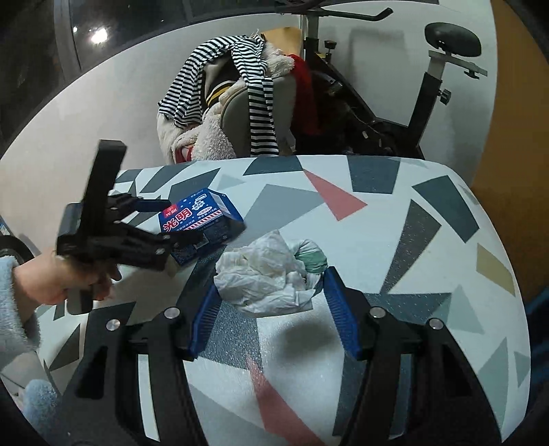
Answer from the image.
Which one is more in the foreground, the crumpled white plastic bag @ (268, 274) or the exercise bike @ (422, 105)? -> the crumpled white plastic bag
Which one is more in the foreground, the spot at pixel (164, 190) or the spot at pixel (365, 256)? -> the spot at pixel (365, 256)
Which one is more in the foreground, the spot at pixel (439, 130) or the spot at pixel (273, 77)? -> the spot at pixel (273, 77)
Which one is more in the foreground, the spot at pixel (237, 288) or the spot at pixel (196, 146)? -> the spot at pixel (237, 288)
Compute the depth of the spot at pixel (124, 189) in camera coordinates. Round it. Don't use digits. -> forty-six centimetres
